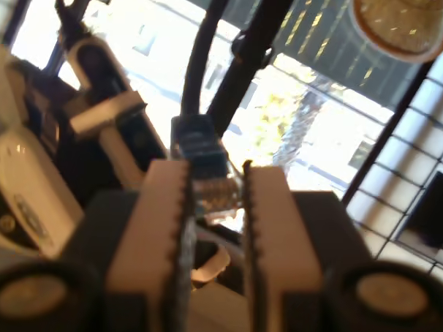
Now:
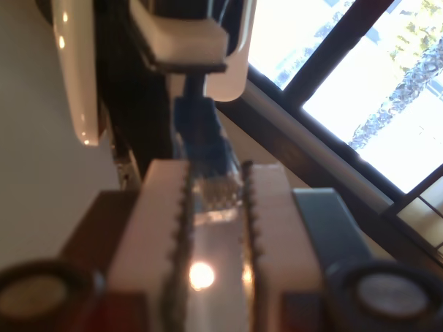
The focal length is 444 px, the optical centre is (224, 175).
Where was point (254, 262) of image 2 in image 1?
on the gripper
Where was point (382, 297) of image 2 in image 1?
on the gripper
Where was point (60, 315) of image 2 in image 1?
on the gripper
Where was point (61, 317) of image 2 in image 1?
on the gripper
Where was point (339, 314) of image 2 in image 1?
on the gripper
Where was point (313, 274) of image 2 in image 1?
on the gripper
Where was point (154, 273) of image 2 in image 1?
on the gripper
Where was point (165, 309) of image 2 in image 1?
on the gripper
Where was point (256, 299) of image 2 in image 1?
on the gripper
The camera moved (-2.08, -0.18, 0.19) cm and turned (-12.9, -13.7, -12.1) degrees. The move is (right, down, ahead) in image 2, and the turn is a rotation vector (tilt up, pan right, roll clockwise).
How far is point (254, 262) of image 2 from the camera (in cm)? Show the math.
In image 1: it moves with the camera, so can't triangulate
Depth by eye ≈ 8.3 cm
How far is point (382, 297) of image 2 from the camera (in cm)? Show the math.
In image 1: it moves with the camera, so can't triangulate
Depth by eye ≈ 7.3 cm
